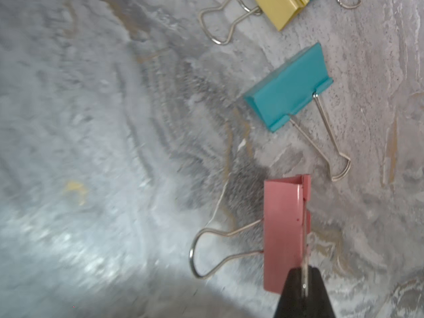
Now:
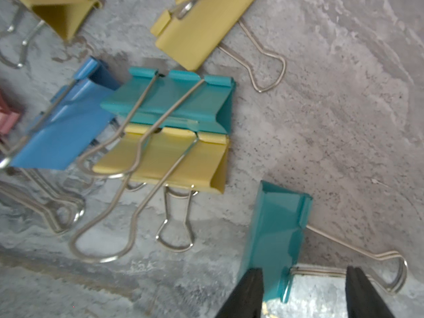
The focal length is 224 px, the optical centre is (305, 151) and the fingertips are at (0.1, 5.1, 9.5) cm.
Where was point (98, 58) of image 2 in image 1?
out of view
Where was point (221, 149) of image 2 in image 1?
[296, 6]
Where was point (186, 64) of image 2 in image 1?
out of view
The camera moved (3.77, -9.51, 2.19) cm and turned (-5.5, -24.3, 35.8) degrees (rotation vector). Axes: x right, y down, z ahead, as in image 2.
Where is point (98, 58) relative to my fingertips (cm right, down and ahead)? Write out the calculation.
Match in image 1: out of view, so can't triangulate
Depth by eye ≈ 11.7 cm
Right of the camera ≈ -10.8 cm
Down from the camera ≈ -4.6 cm
From the fingertips = (right, down, depth) - fingertips = (-10.8, -4.6, 11.7) - (0.1, 5.1, 9.5) = (-10.9, -9.7, 2.2) cm
Between the fingers? no
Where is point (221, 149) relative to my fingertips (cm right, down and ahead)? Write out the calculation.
Match in image 1: (296, 6)
Lens distortion: small
Corrected for the turn = (296, 6) rotated by (5.5, 24.3, -35.8) degrees = (293, -17)
Disparity in y = -17 - 149 = -166 px
Pixels from centre = -17 - 151 = -168 px
Depth = (focal length * move down - pixels from centre * move ahead) / disparity = (224 * (-9.51) - (-168) * 2.19) / (-166) = (-2130.24 - (-367.92)) / (-166) = -1762.32 / (-166) = 10.6 cm
Right of the camera = (x - centre x) * depth / focal length = (221 - 305) * 10.6 / 224 = -4.0 cm
Down from the camera = (y - centre y) * depth / focal length = (149 - 151) * 10.6 / 224 = -0.1 cm
From the fingertips = (right, down, depth) - fingertips = (-4.0, -0.1, 10.6) - (0.1, 5.1, 9.5) = (-4.1, -5.2, 1.1) cm
Between the fingers? no
